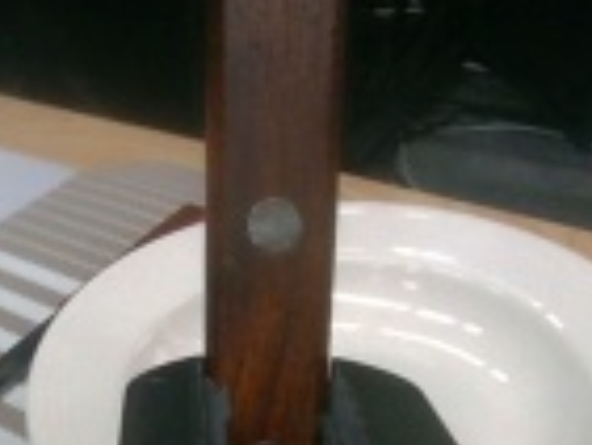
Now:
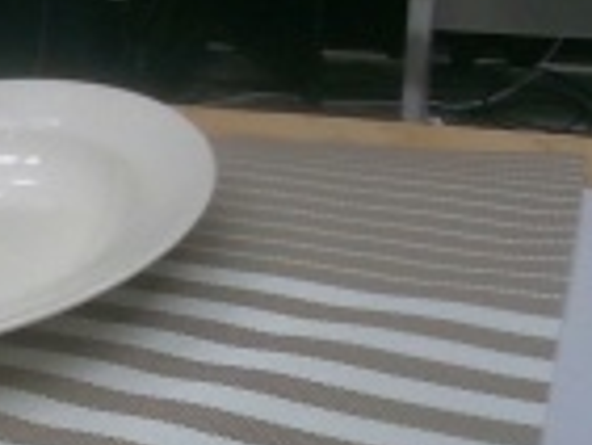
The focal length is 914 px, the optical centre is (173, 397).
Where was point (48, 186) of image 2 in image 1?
[459, 353]
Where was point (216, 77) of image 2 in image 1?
[468, 101]
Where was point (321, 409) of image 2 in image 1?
out of view
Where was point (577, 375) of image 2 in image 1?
out of view
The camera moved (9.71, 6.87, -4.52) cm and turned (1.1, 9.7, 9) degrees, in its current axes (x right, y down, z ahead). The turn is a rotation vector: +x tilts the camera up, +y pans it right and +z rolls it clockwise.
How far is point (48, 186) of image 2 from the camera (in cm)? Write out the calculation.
In image 1: (459, 353)
Lens distortion: small
Without the rotation = (459, 353) rotated by (-1.1, -9.7, -9) degrees = (288, 341)
Disparity in x = 288 - 48 = 240 px
Pixels from centre = 288 - 173 = 115 px
Depth = (focal length × move right - pixels from centre × move ahead) / disparity = (914 × 9.71 - 115 × (-4.52)) / 240 = (8874.94 - (-519.8)) / 240 = 9394.74 / 240 = 39.1 cm
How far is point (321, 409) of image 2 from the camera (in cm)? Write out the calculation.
In image 1: out of view, so can't triangulate
Depth by eye ≈ 28.3 cm
